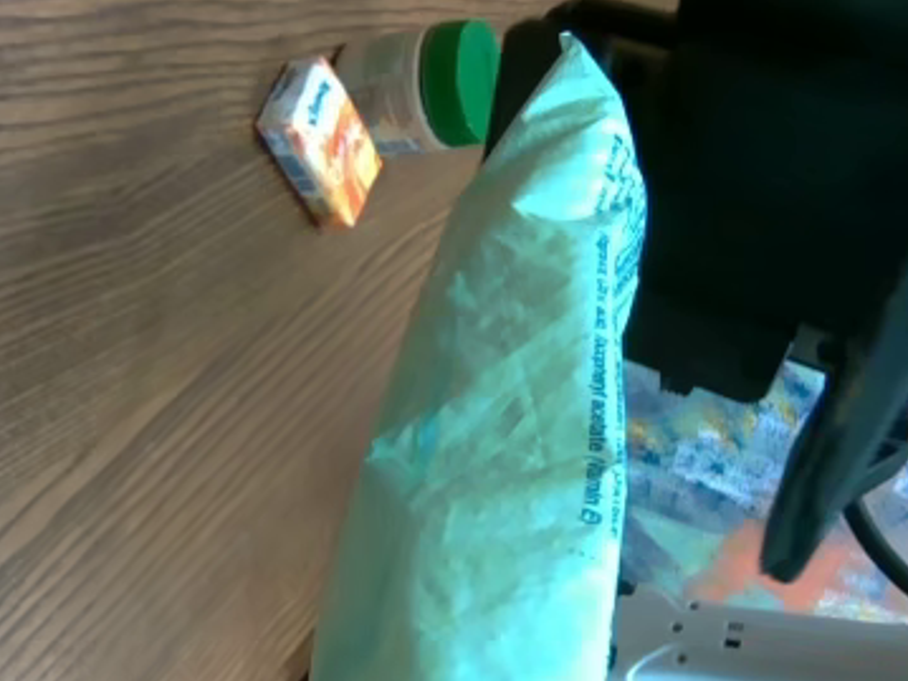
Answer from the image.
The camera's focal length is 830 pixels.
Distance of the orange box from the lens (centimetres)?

Approximately 41 centimetres.

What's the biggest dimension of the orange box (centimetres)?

Approximately 8 centimetres.

